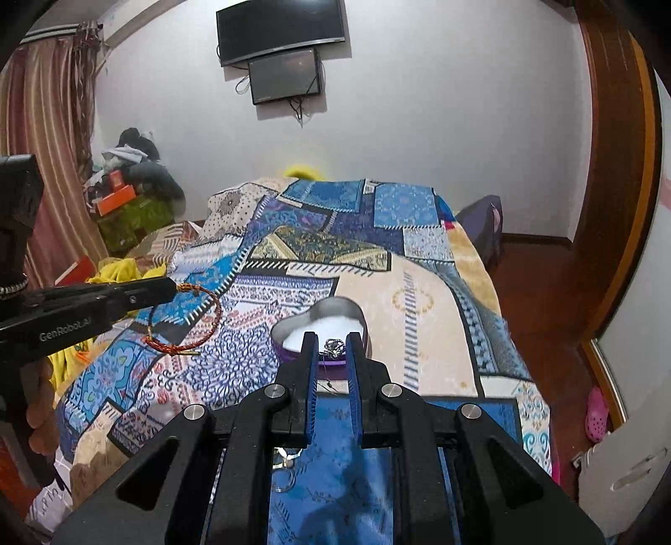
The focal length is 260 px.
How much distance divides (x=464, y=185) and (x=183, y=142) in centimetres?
186.8

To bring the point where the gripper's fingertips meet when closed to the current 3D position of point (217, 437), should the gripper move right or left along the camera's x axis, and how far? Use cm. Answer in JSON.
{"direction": "left", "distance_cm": 3.4}

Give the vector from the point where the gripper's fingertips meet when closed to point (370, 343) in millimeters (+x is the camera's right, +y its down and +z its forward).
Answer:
(45, 33, 137)

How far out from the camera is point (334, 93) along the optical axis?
117.3 centimetres

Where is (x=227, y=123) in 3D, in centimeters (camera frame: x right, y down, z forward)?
(-61.9, -95.8, 132.0)

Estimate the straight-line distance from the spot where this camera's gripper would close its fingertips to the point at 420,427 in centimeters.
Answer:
7.4

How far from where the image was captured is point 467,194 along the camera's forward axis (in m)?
1.399

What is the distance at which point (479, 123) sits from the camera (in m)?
1.121

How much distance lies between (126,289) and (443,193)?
1637 mm

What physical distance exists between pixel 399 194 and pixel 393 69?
925 mm

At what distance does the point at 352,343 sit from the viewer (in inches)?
4.29

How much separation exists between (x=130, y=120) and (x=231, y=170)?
1.050m

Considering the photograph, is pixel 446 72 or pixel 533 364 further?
pixel 446 72

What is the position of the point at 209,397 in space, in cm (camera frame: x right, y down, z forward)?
(-12.0, 12.2, 22.5)

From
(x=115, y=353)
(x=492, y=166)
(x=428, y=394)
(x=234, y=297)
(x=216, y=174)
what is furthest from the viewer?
(x=216, y=174)

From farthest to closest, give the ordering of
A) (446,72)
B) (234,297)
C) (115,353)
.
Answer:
(446,72), (234,297), (115,353)

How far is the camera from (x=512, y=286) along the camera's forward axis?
1.178 m

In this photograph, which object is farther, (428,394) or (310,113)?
(310,113)

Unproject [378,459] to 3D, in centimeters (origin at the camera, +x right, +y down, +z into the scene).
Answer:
(3.8, 13.3, 15.3)

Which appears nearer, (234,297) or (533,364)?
(234,297)

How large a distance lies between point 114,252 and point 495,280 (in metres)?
2.500

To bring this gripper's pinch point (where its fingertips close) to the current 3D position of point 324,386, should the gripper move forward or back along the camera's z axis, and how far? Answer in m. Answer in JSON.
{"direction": "forward", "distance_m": 0.095}

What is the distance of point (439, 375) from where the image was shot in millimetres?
210

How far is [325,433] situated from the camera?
182 mm

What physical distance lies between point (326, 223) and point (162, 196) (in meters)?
1.477

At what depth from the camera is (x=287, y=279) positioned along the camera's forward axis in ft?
1.282

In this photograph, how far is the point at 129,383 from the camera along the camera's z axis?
8.43 inches
